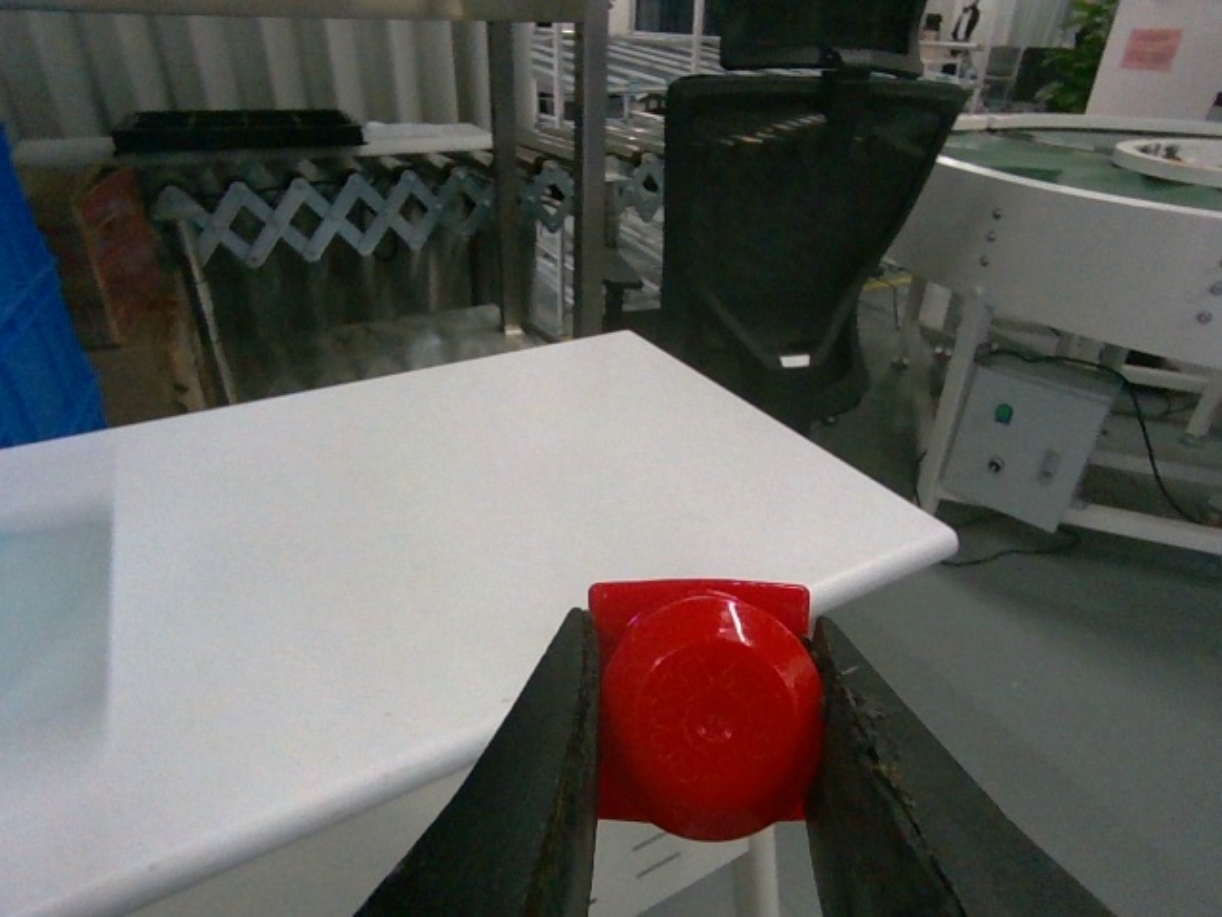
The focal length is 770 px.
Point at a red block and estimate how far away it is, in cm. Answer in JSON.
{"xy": [709, 738], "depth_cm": 8.5}
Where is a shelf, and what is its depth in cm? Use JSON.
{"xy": [590, 155], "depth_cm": 113.8}
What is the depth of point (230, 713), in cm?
42.0
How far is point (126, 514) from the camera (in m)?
0.578
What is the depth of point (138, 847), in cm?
35.2
